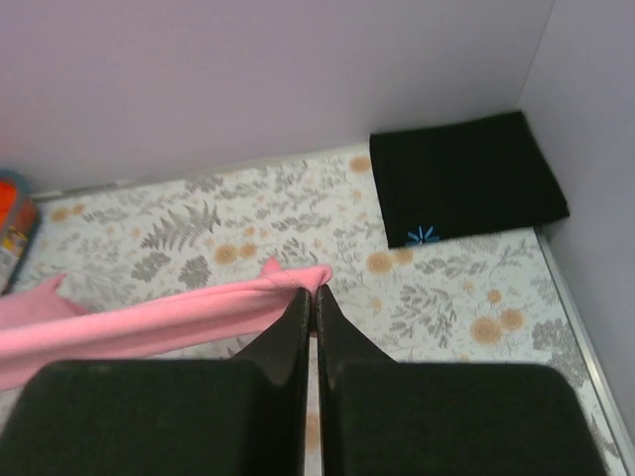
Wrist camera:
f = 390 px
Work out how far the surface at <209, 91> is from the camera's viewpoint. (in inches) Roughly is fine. 25
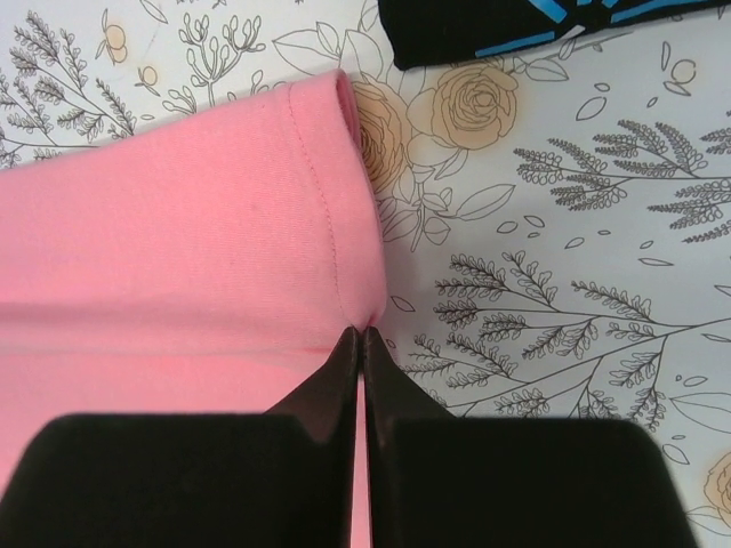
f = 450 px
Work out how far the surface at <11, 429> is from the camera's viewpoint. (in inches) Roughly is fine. 11
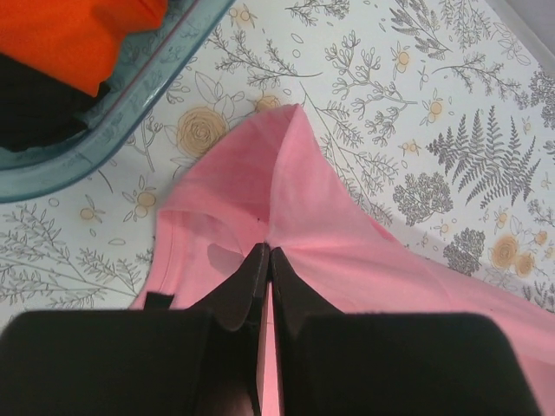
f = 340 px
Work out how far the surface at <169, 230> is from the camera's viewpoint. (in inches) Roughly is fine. 10
